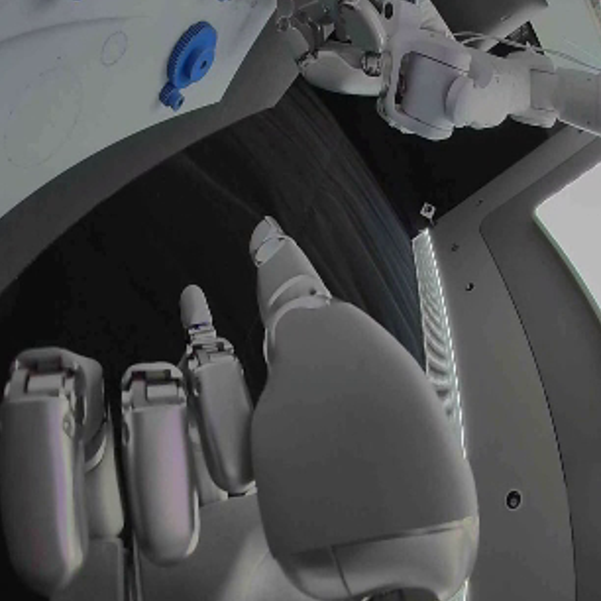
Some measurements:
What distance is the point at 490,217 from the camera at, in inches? 88.5 in.
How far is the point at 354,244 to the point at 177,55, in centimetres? 152.0 cm.
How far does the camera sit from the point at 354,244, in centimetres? 164.0 cm.
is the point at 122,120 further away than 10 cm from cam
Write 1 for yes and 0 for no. 1
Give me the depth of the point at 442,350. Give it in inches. 75.5 in.
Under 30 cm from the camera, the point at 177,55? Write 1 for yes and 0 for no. 1
